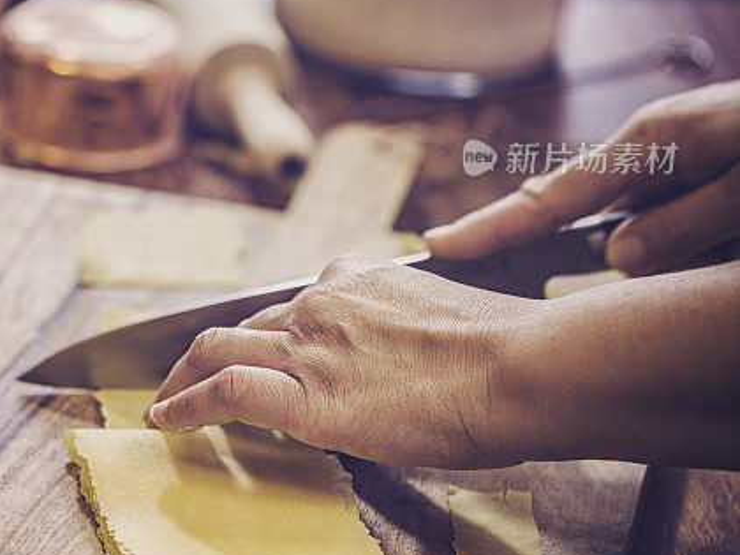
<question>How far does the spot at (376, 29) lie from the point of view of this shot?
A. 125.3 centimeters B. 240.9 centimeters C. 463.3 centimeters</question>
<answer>A</answer>
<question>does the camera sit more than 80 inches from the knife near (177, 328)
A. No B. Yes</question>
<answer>A</answer>
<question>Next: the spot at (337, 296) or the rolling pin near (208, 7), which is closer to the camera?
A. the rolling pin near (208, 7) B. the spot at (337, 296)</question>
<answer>B</answer>
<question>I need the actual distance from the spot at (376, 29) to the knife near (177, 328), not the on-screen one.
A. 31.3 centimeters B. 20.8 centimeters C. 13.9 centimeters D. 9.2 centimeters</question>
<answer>A</answer>
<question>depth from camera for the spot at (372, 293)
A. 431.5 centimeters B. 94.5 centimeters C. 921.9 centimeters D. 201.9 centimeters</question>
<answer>B</answer>
